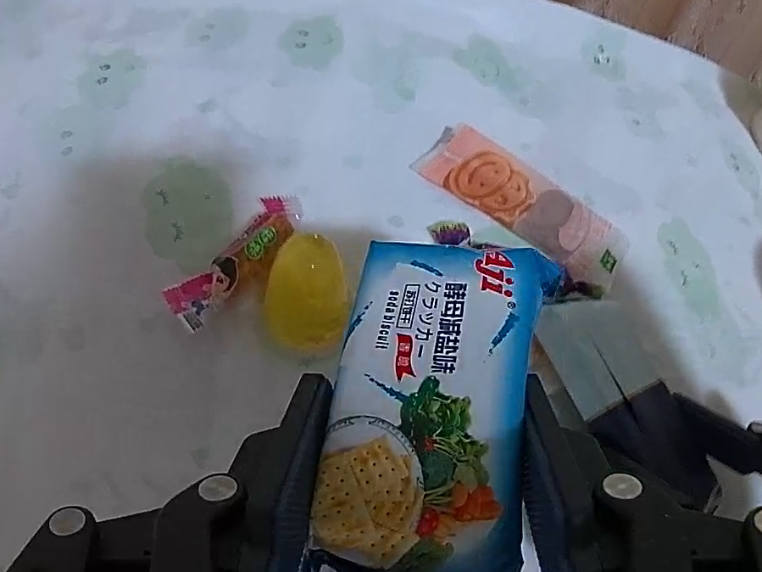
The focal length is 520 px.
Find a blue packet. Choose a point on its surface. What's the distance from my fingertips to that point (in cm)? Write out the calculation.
Where the fingertips would meet: pixel (420, 390), depth ~ 13.1 cm
Blue packet: pixel (416, 510), depth ~ 9.2 cm
Forward = object depth - fingertip depth = 9.2 - 13.1 = -3.9 cm
Right of the fingertips ~ -0.1 cm
Down from the fingertips ~ 1.4 cm
Distance = sqrt(forward**2 + right**2 + down**2) = sqrt((-3.9)**2 + (-0.1)**2 + 1.4**2) = 4.1 cm
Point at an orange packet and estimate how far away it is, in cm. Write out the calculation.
Location: (468, 165)
Opposite edges: (435, 143), (617, 266)
Size in pixels = sqrt((617 - 435)**2 + (266 - 143)**2) = 220 px
Physical size ~ 12.0 cm
Depth = focal length * physical size / size in pixels = 520 * 12.0 / 220 = 28.4 cm
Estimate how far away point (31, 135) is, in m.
0.227
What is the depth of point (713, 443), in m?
0.184
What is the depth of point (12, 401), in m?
0.151
